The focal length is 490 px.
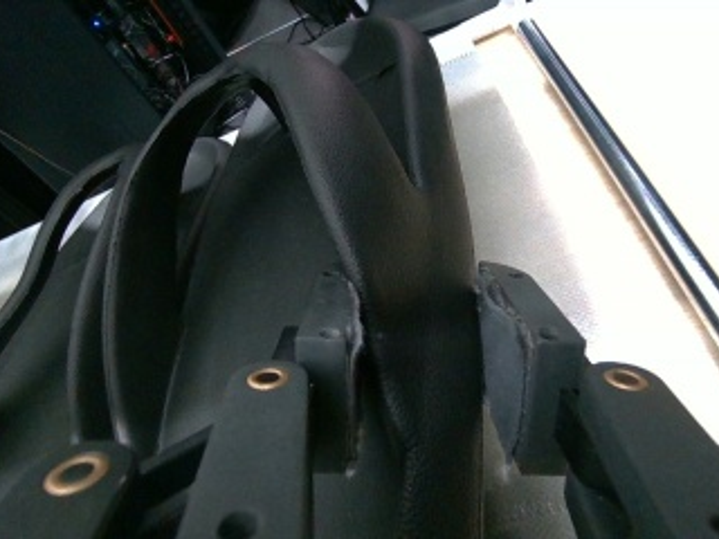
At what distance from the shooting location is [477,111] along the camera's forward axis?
226 mm

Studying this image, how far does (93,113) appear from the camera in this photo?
1.497 m

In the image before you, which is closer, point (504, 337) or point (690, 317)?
point (504, 337)

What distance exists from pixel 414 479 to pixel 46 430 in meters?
0.156

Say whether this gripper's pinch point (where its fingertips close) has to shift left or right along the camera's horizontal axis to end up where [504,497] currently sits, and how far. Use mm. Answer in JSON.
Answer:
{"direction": "right", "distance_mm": 21}

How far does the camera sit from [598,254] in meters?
0.153

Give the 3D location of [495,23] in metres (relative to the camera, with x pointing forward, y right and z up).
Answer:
(0.265, 0.075, 0.135)

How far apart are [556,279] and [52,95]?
1644 mm

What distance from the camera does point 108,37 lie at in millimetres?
1553

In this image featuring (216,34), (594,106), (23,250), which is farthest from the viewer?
(216,34)

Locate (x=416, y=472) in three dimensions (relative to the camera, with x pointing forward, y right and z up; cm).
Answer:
(8.0, 1.0, -3.4)

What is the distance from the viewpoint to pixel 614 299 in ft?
0.464

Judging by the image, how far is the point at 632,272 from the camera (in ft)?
0.474

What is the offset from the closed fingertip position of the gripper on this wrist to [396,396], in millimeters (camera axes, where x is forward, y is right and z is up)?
(-29, -6, -13)

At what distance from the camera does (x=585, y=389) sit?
0.069 meters

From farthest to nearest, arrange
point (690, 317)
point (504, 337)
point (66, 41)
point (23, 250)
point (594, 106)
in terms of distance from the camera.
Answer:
point (66, 41)
point (23, 250)
point (594, 106)
point (690, 317)
point (504, 337)

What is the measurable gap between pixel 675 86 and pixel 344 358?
0.616ft

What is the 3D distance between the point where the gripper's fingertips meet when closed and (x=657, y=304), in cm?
7.6

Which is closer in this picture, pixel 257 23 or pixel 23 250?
pixel 23 250

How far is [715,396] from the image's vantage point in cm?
11.6

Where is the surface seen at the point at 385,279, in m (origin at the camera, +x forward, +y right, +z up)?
(0.091, 0.005, -0.002)

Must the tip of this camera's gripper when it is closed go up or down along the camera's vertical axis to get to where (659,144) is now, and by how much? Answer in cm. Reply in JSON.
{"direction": "up", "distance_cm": 5.4}

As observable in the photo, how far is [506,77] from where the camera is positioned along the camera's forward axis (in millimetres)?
234

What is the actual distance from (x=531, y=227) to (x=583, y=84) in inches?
3.30

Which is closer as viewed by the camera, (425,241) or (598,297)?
(425,241)

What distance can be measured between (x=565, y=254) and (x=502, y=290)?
7.9 cm

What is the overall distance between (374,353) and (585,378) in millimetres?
34
